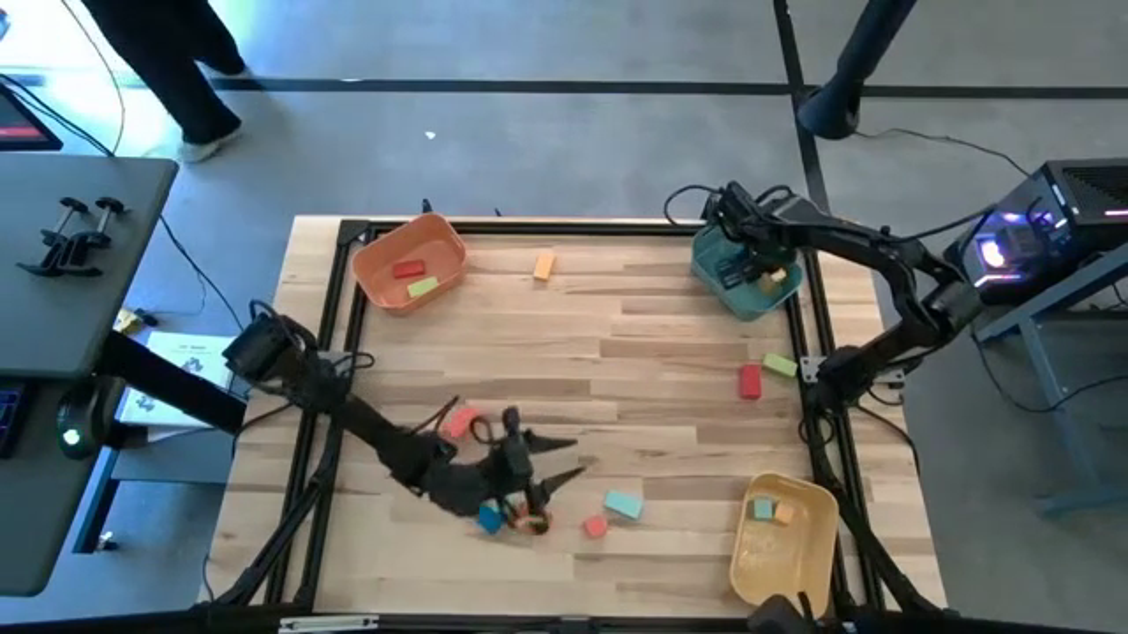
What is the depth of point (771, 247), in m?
0.879
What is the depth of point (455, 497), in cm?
69.0
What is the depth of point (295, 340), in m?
0.690
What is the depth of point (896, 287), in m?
0.704
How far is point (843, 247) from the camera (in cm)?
75.2
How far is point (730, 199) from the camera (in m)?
0.910
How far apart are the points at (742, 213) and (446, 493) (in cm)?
61.5
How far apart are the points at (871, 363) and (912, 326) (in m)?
0.151
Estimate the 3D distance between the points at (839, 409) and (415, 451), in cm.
68.6
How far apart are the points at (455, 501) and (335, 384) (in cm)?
20.3
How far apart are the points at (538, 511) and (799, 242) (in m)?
0.532
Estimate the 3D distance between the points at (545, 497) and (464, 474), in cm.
13.8
